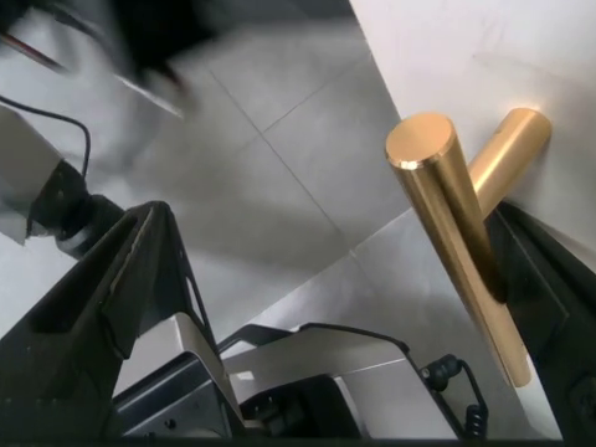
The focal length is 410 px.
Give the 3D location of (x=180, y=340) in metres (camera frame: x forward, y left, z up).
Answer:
(0.469, 0.136, -0.136)

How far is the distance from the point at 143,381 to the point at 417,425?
401mm

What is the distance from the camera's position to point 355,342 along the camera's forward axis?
2.184 feet

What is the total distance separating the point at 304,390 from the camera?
65.7 centimetres

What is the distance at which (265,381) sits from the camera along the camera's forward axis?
69.2 cm

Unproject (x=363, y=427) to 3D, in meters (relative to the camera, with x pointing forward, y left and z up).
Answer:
(0.620, -0.099, -0.311)

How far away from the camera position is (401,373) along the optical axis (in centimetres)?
63.1

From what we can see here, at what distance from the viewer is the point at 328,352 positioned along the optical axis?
2.214 feet

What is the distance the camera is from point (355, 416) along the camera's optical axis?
62.8cm

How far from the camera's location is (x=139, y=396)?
1.448ft

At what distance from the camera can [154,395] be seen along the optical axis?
0.444m

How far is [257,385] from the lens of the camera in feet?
2.278

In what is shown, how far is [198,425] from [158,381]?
0.222 feet

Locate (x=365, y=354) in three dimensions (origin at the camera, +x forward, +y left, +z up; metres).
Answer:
(0.652, -0.108, -0.209)
